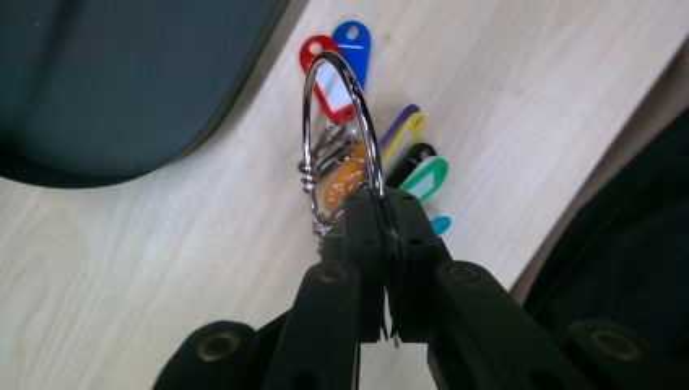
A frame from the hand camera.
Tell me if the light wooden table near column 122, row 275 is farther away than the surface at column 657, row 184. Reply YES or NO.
NO
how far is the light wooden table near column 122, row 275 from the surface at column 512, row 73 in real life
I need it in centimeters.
25.0 centimeters
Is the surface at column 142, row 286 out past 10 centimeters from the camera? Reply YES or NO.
YES
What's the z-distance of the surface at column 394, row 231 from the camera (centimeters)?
9.0 centimeters
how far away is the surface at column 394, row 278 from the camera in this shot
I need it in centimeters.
8.4 centimeters
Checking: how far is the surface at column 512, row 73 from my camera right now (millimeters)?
201 millimeters
